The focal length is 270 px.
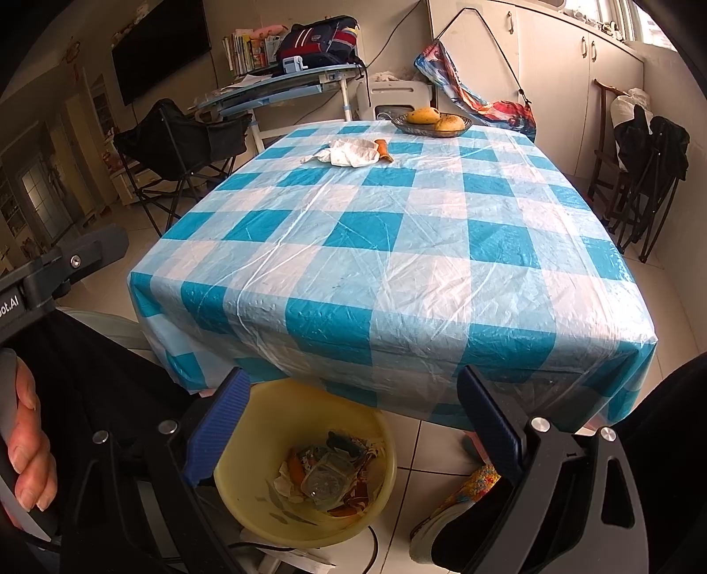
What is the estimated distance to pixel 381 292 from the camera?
163 millimetres

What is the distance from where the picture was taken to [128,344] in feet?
1.129

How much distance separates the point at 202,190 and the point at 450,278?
1.809 meters

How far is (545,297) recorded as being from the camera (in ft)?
0.463

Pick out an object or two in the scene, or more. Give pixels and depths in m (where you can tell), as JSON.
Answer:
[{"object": "yellow bin", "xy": [248, 507], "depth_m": 0.232}, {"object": "orange peel", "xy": [383, 149], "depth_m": 0.311}, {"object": "fruit dish", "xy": [432, 126]}, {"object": "tabletop", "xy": [397, 247], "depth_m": 0.193}, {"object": "crumpled white tissue", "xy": [348, 152], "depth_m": 0.328}]

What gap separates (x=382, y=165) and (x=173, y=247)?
0.263m

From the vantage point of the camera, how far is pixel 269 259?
201 millimetres

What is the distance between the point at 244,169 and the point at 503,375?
1.433 ft

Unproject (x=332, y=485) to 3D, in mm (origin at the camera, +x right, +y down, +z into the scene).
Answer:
(-33, 301, 358)

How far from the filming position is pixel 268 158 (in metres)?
0.395

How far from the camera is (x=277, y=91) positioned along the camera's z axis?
941 mm

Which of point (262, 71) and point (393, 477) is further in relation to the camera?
point (262, 71)

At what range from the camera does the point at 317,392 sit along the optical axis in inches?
13.97

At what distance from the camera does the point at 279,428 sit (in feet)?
1.226

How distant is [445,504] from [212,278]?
444 mm

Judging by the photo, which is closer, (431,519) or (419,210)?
(419,210)

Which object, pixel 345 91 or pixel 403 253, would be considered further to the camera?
pixel 345 91

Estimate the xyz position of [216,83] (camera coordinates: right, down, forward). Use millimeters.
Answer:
(-933, -1455, 1245)
